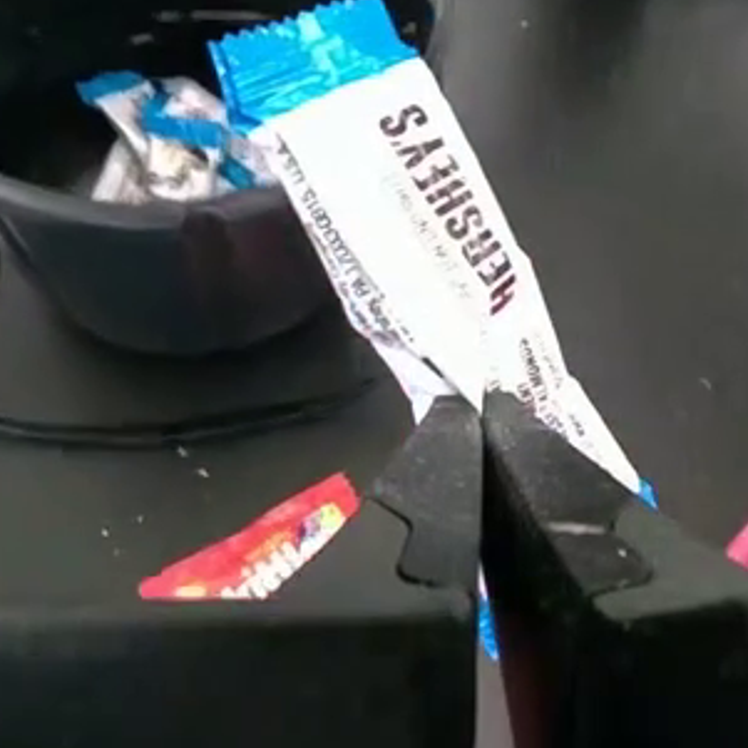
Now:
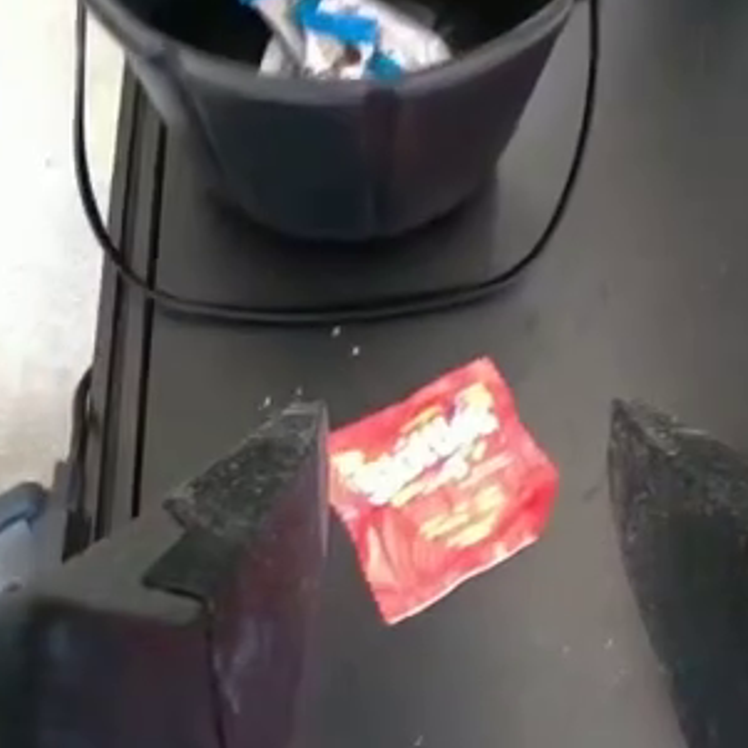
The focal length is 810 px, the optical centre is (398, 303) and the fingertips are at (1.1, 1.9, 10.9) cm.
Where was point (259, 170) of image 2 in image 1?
[85, 289]
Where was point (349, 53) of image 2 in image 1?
[196, 158]
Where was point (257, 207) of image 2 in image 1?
[90, 323]
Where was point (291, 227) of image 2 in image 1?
[130, 342]
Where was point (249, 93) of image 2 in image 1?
[61, 214]
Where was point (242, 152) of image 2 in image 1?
[63, 273]
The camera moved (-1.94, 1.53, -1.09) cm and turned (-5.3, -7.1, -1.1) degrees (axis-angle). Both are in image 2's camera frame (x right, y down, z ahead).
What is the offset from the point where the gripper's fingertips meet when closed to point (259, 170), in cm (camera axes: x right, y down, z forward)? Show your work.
In image 1: (85, 289)
Lens distortion: small
With the camera's turn undone = (85, 289) rotated by (5.3, 7.1, 1.1) degrees = (195, 211)
Shift in x = 195 - 259 = -64 px
Pixels from centre = 195 - 398 = -203 px
Depth = (focal length × move right - pixels from centre × move ahead) / shift = (810 × (-1.94) - (-203) × (-1.09)) / (-64) = (-1571.4 - 221.27) / (-64) = -1792.67 / (-64) = 28.0 cm
Right of the camera = (x - centre x) × depth / focal length = (259 - 398) × 28.0 / 810 = -4.8 cm
Down from the camera = (y - centre y) × depth / focal length = (170 - 303) × 28.0 / 810 = -4.6 cm
From the fingertips = (right, down, depth) - fingertips = (-4.8, -4.6, 28.0) - (1.1, 1.9, 10.9) = (-5.9, -6.5, 17.1) cm
Between the fingers? no
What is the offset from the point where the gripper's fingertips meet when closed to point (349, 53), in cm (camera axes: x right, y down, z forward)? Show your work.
In image 1: (196, 158)
Lens distortion: small
With the camera's turn undone = (196, 158) rotated by (5.3, 7.1, 1.1) degrees = (300, 80)
Shift in x = 300 - 349 = -49 px
Pixels from centre = 300 - 398 = -98 px
Depth = (focal length × move right - pixels from centre × move ahead) / shift = (810 × (-1.94) - (-98) × (-1.09)) / (-49) = (-1571.4 - 106.82) / (-49) = -1678.22 / (-49) = 34.2 cm
Right of the camera = (x - centre x) × depth / focal length = (349 - 398) × 34.2 / 810 = -2.1 cm
Down from the camera = (y - centre y) × depth / focal length = (53 - 303) × 34.2 / 810 = -10.6 cm
From the fingertips = (right, down, depth) - fingertips = (-2.1, -10.6, 34.2) - (1.1, 1.9, 10.9) = (-3.2, -12.5, 23.3) cm
Between the fingers? no
